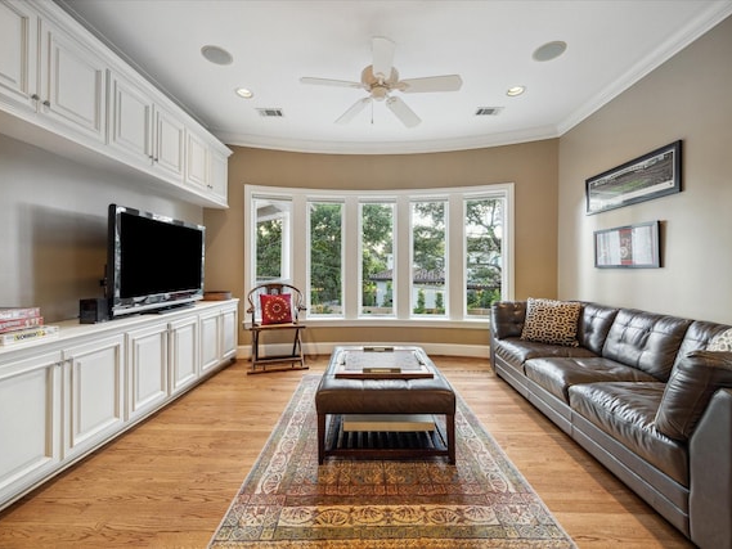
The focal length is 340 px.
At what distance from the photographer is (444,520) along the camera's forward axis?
1.64 meters

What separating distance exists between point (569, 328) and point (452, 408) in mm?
2006

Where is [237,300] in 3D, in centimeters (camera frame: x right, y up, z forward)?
(-160, -32, 420)

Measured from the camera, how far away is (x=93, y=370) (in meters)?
2.12

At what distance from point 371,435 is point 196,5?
125 inches

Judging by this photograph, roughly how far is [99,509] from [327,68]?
345cm

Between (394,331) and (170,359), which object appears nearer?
(170,359)

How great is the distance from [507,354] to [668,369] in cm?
124

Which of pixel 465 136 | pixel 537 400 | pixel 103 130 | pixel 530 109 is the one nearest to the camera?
pixel 103 130

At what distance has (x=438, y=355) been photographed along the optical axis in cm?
470

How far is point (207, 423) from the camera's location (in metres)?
2.69

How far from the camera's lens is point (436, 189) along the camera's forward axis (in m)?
4.67

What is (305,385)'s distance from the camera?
355cm

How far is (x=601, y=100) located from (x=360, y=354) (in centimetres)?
353

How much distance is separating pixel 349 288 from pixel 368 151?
6.35 feet

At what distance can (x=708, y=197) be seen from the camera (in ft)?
8.04

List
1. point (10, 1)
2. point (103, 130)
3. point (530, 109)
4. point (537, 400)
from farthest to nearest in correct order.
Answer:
1. point (530, 109)
2. point (537, 400)
3. point (103, 130)
4. point (10, 1)

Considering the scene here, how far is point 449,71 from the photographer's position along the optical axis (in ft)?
10.0

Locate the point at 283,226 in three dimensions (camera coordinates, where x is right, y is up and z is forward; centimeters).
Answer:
(-115, 66, 472)

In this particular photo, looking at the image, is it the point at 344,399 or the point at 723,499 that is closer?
the point at 723,499

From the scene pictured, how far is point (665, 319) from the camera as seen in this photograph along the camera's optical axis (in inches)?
99.5

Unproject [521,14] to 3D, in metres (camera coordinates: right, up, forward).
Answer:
(1.08, 1.81, 2.37)
